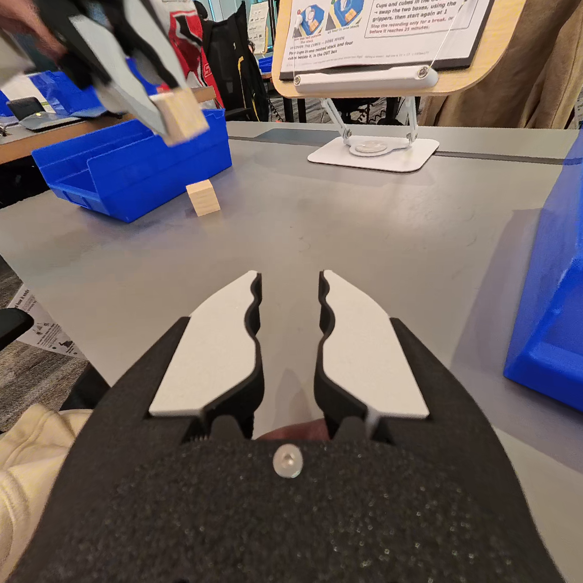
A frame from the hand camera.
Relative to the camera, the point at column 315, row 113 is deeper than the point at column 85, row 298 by 337.7 cm.
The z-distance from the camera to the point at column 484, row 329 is 19.8 cm.
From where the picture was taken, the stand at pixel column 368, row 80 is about 33.9 cm away.
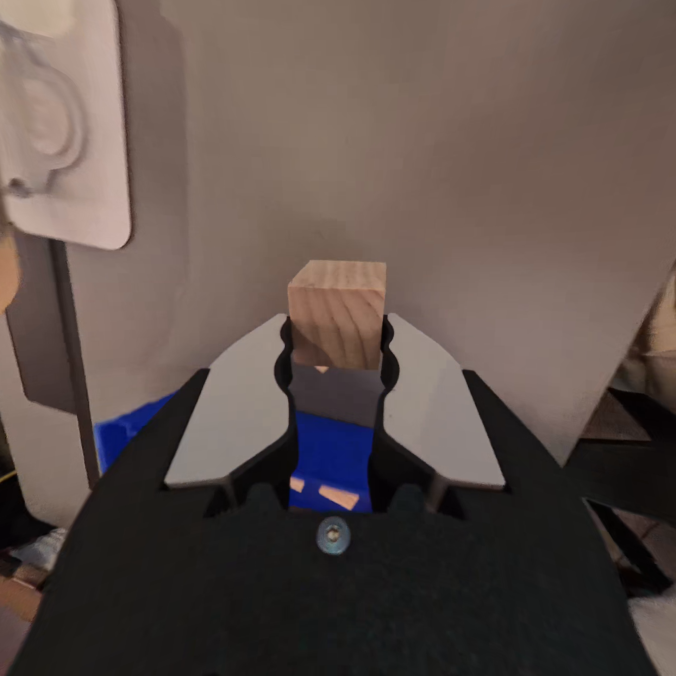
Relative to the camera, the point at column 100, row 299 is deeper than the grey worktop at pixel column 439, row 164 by 11.3 cm.
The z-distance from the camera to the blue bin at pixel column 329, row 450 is 25.8 cm.
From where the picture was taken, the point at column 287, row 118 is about 24.1 cm away.
